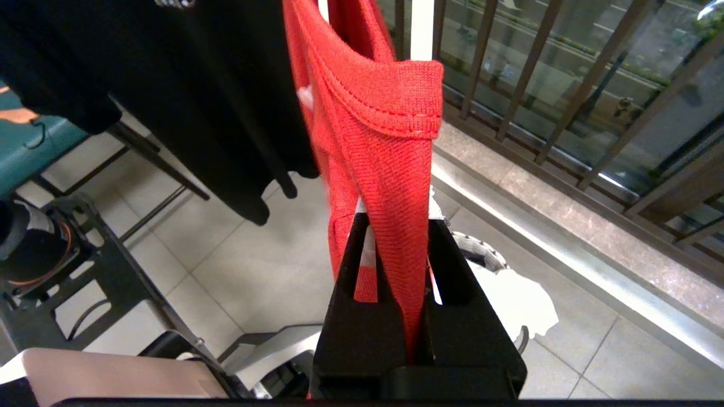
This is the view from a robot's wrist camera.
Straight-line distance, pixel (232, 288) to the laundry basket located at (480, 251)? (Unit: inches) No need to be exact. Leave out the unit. 34
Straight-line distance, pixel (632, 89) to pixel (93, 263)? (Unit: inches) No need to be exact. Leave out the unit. 40
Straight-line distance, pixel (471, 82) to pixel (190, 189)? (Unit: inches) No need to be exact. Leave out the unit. 43
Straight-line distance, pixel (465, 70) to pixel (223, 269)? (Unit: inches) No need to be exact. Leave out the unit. 42
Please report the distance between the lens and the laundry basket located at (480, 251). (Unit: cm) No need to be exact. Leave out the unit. 94
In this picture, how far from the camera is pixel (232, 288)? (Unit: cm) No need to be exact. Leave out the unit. 130
